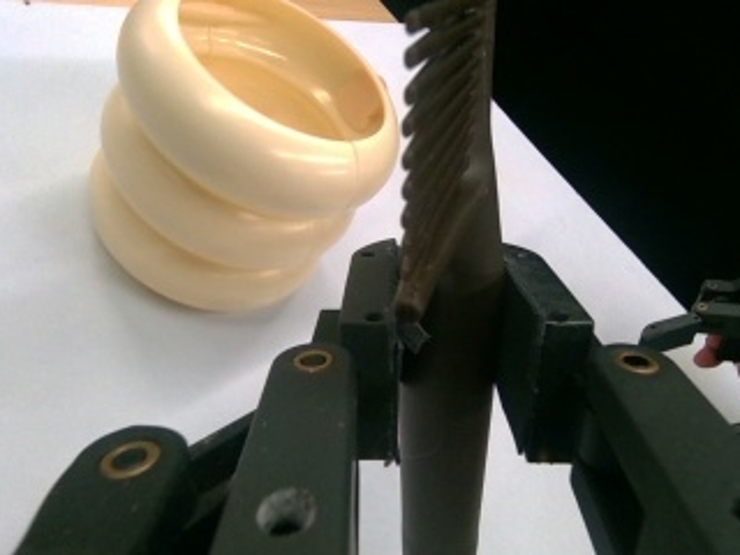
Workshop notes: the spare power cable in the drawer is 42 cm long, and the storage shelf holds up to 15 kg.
How far apart are pixel column 35, row 357 and pixel column 193, row 223 in real space, point to point (m)? Roughly is fine. Format: JSON -> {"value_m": 0.07}
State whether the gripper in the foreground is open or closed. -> The gripper is closed around a dark handle.
Estimate the camera's range to pixel column 193, row 223. [m] Roughly is fine. Format: JSON -> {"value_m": 0.17}
How far would I have to move to get from pixel column 292, row 160 to the spot located at column 237, row 174 in a straight line (m)? Roughly is fine. Format: JSON -> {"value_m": 0.02}
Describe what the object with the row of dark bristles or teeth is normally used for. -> It is normally used for brushing or combing hair.
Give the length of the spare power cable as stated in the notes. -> 42 cm
I want the one farther from the camera, pixel column 35, row 357 or pixel column 692, row 317. Format: JSON -> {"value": "pixel column 692, row 317"}
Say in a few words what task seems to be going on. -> Picking up or moving a hairbrush or comb
